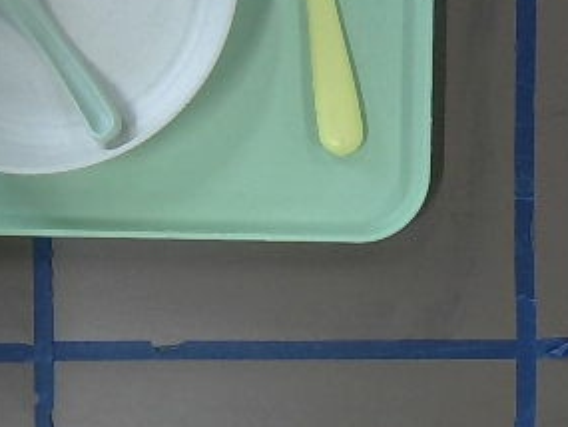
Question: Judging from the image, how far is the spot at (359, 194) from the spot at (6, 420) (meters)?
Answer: around 0.214 m

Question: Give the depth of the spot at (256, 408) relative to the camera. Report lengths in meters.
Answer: around 0.474 m

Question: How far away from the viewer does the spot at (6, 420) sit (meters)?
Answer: around 0.488 m

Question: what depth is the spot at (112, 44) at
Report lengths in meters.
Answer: around 0.486 m

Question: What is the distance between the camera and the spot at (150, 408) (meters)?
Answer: around 0.480 m

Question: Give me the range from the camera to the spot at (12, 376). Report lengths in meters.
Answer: around 0.488 m

